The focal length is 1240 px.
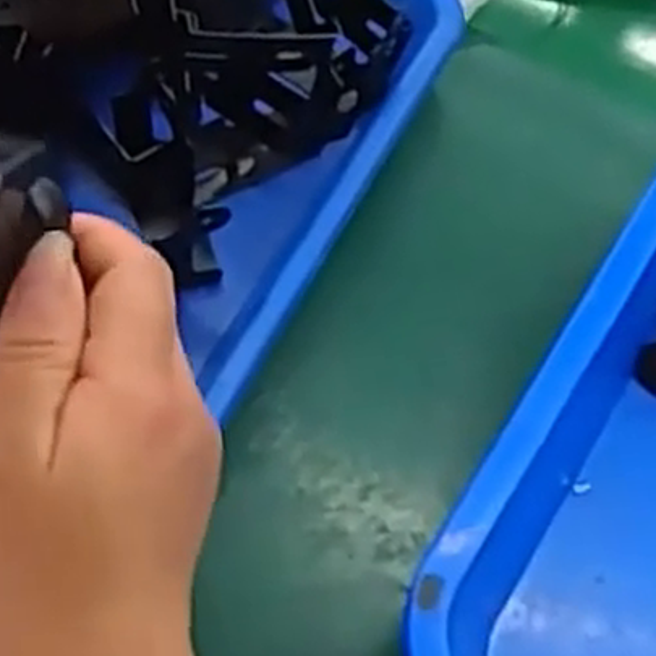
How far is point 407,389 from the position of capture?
46.7 cm

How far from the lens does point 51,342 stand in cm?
29.7

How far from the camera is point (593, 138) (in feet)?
1.79

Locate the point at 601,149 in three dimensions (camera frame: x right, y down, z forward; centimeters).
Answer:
(11.6, -7.7, 54.5)

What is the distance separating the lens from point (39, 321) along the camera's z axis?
0.980ft

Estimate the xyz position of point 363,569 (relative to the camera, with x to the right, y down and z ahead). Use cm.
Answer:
(1.0, 7.5, 41.1)

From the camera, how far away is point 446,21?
1.611ft

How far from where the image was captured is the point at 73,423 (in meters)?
0.30

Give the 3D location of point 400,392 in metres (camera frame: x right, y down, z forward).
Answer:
(0.026, 0.022, 0.466)

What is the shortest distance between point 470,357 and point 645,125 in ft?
0.49

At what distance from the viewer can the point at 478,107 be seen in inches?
20.78

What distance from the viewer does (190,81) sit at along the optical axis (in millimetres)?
430

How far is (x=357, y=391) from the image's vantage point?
1.514 feet
